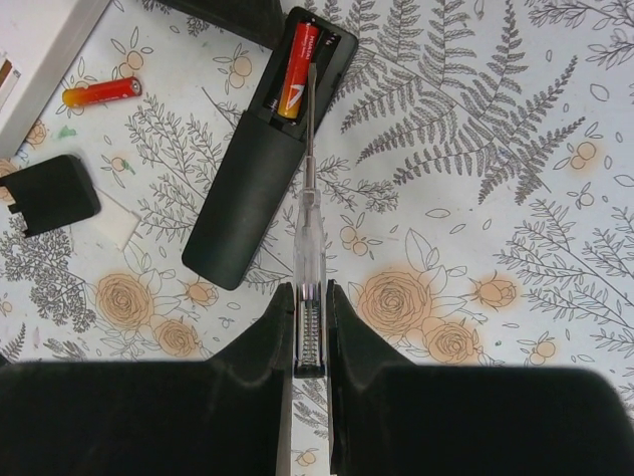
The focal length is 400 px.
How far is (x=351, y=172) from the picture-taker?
0.694 ft

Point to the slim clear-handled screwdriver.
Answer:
(308,247)

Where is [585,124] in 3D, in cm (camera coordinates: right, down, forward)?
(13.0, -5.5, 18.8)

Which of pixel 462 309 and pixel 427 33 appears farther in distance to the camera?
pixel 462 309

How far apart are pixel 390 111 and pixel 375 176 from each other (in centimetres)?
3.3

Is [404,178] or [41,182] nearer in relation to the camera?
[404,178]

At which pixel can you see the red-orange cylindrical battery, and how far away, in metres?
(295, 71), 0.189 metres

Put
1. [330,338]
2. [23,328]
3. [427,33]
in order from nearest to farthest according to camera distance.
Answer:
[330,338], [427,33], [23,328]

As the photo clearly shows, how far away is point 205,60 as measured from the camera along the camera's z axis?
0.682 ft

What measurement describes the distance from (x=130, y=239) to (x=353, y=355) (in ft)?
0.670

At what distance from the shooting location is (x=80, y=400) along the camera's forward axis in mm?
32

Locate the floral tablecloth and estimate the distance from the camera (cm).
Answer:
(478,177), 20.2 cm

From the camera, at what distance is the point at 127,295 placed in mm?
253

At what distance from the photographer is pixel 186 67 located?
21.0cm

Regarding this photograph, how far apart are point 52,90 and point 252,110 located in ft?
0.396

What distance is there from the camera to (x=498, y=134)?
196 mm

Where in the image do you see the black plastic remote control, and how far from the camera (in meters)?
[242,197], 0.211 meters

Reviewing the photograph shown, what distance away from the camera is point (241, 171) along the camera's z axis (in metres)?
0.207

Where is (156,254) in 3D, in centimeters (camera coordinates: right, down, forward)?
(-9.9, 1.0, 24.2)

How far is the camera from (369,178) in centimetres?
21.1

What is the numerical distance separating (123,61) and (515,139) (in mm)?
210
